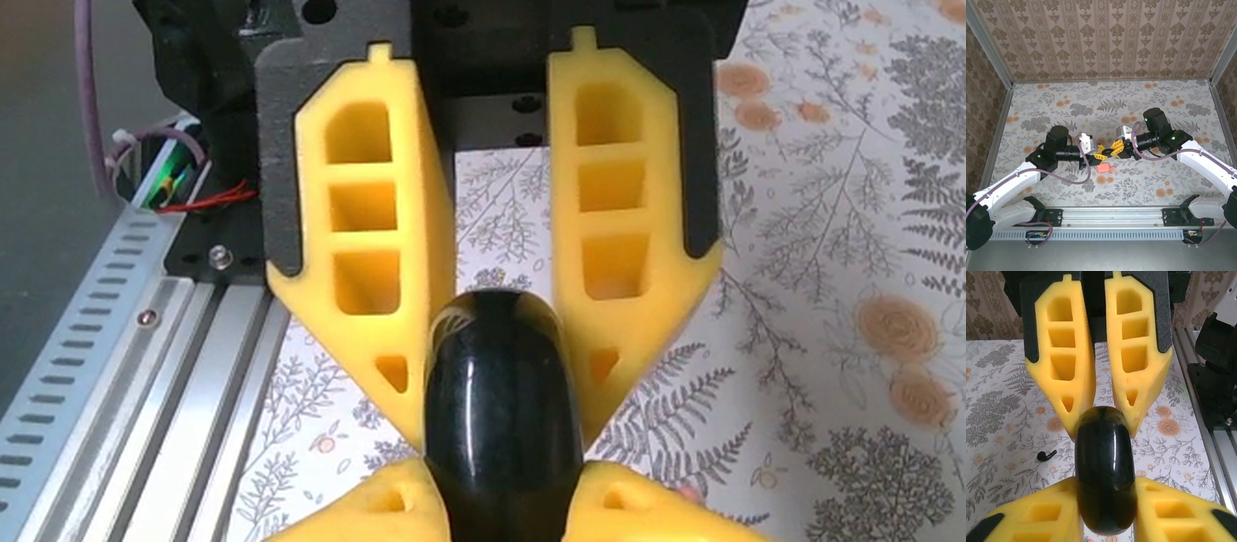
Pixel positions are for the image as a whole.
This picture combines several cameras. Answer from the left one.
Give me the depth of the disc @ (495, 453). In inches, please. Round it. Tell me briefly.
Roughly 3 in from the viewpoint.
